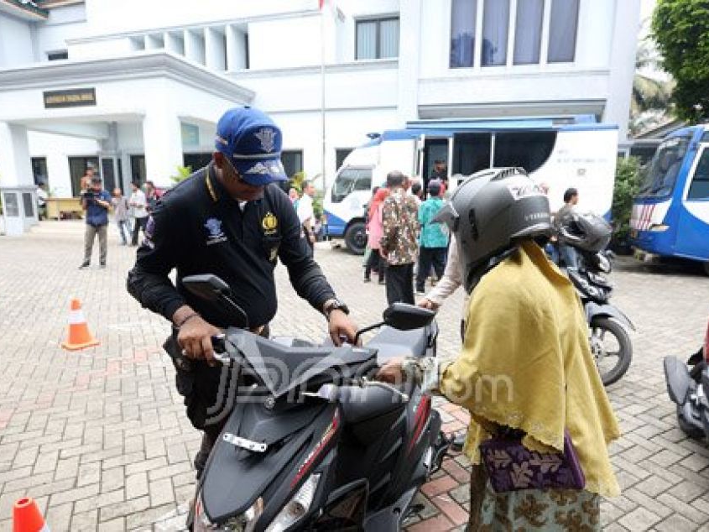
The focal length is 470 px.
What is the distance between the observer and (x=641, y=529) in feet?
8.10

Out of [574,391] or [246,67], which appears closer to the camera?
[574,391]

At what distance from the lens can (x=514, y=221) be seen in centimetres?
146

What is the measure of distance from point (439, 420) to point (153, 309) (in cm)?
174

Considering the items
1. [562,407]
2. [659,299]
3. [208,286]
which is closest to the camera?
[562,407]

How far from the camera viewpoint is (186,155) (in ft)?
63.3

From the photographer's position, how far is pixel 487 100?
606 inches

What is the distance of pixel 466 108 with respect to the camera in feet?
51.5

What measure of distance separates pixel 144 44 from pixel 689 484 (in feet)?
76.1

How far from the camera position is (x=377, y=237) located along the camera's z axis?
24.6ft

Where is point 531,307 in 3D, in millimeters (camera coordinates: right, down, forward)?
(493, 115, 1293)

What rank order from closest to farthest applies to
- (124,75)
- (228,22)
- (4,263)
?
(4,263), (124,75), (228,22)

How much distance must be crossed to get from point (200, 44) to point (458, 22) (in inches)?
430

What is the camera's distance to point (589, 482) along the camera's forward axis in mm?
1434

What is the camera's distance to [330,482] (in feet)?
4.80

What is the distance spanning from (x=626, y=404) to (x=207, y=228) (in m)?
3.69

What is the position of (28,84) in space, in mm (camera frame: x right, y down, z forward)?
(-9492, -5302, 13840)

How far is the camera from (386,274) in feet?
20.7

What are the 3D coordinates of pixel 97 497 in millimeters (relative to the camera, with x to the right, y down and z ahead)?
(-1499, 1351, 2765)

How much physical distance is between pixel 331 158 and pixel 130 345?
44.2ft

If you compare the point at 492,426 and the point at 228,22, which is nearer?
the point at 492,426

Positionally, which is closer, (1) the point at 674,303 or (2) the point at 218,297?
(2) the point at 218,297

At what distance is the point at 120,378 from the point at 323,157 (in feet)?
42.7
